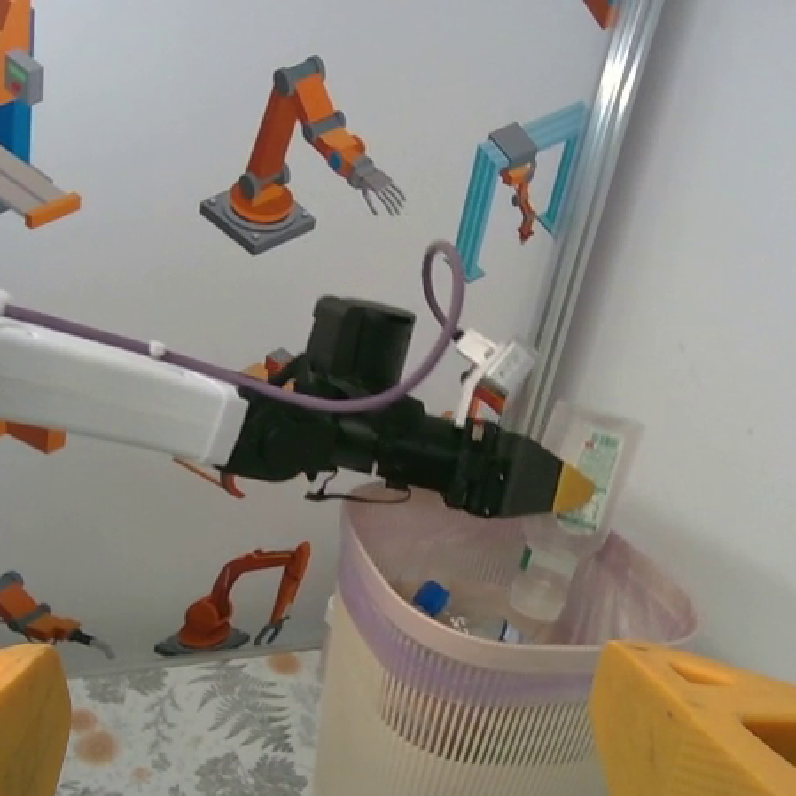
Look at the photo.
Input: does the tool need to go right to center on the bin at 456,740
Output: yep
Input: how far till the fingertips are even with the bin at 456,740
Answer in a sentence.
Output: The forward offset of the bin at 456,740 from the gripper's fingertips along the tool axis is 258 mm.
